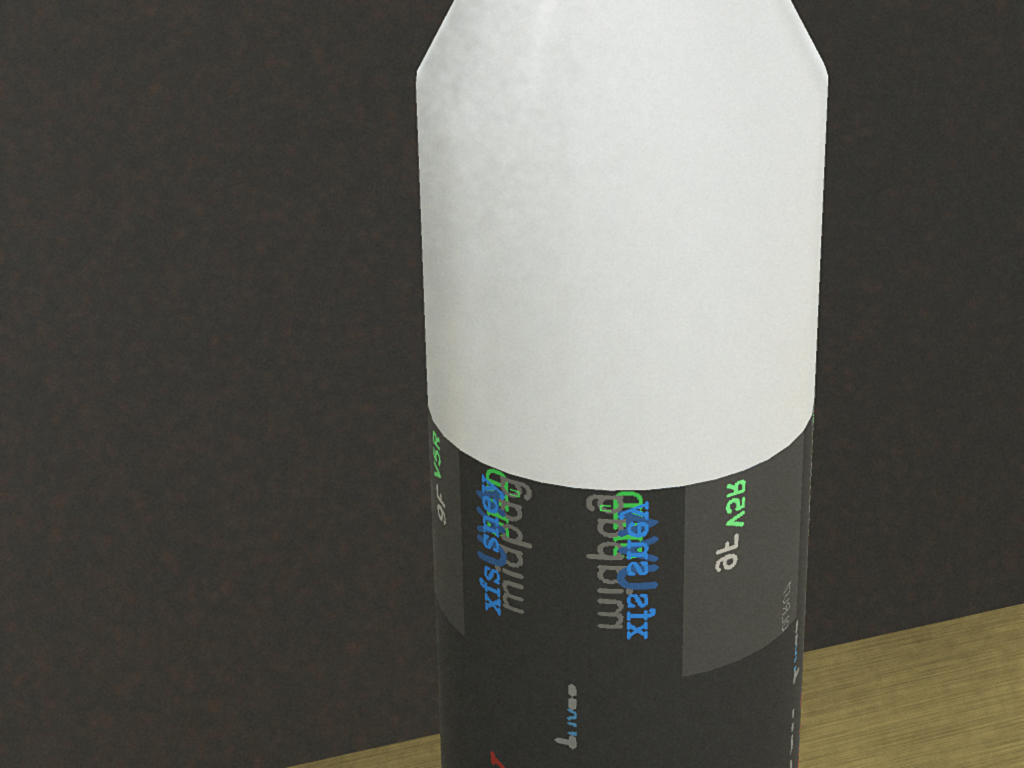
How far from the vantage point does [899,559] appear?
3.928ft

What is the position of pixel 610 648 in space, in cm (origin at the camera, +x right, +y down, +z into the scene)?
(2.2, 5.8, 54.7)

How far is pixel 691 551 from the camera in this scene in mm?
538

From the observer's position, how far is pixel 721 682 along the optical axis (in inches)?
21.96

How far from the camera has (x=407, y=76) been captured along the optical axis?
3.277 ft

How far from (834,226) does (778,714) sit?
1.803ft

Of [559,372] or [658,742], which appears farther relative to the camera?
[658,742]

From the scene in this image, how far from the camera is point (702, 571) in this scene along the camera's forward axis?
1.777 ft

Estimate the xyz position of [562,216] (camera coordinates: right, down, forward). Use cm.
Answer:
(1.0, -3.4, 50.2)

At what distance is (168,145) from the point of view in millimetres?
977

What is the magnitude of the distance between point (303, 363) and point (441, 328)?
0.506 meters

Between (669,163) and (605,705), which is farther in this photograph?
(605,705)

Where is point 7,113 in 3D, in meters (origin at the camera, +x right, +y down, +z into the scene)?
(-0.193, -0.103, 0.948)

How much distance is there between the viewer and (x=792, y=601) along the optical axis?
22.39 inches

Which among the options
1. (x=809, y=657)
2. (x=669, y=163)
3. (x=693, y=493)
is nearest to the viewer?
(x=669, y=163)

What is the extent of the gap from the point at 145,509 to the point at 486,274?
55.2 cm

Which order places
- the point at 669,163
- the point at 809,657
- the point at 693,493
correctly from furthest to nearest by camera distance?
the point at 809,657
the point at 693,493
the point at 669,163

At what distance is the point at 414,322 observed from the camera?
1049 mm

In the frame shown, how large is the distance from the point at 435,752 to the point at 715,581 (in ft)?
0.614

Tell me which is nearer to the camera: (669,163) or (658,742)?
(669,163)

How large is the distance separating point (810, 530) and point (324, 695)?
242 mm

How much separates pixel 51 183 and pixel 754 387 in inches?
19.77

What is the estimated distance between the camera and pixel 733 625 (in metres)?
0.552
